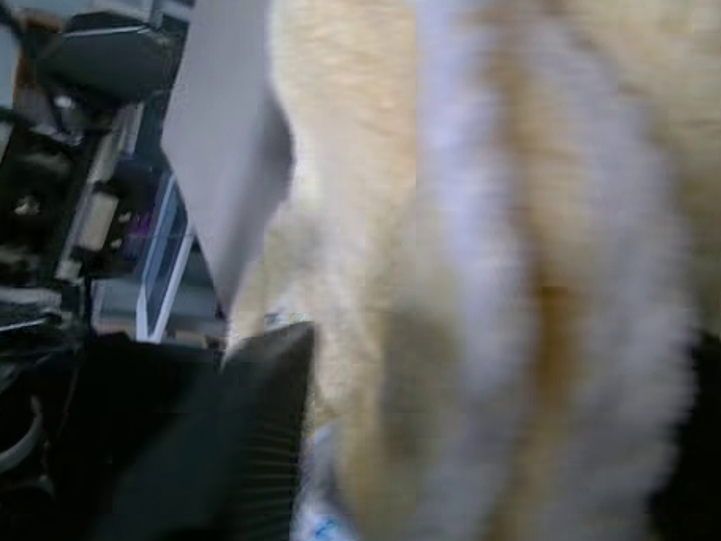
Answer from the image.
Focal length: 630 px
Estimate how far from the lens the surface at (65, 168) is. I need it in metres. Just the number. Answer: 0.213
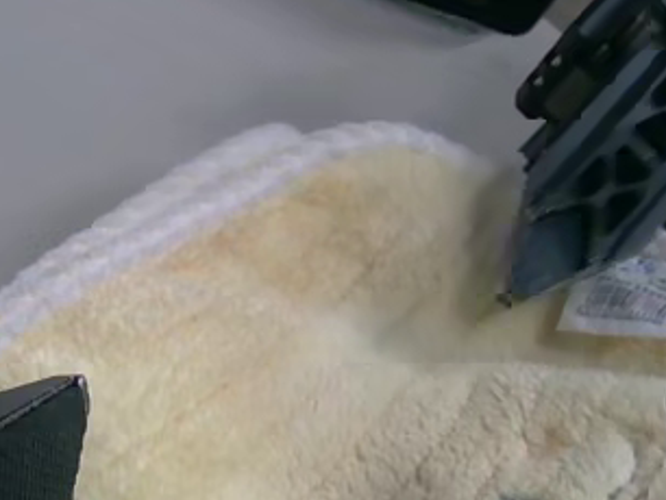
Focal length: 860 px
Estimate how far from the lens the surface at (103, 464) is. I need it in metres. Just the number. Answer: 0.127
